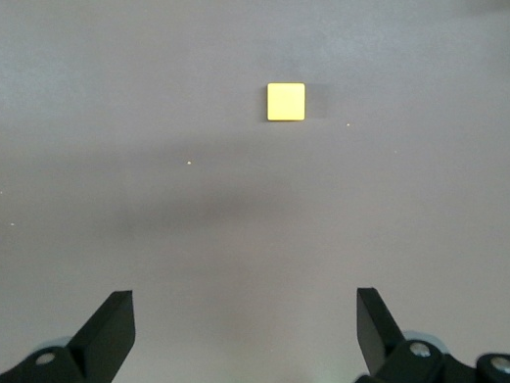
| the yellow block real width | 5.0 cm. |
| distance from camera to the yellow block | 51.3 cm. |
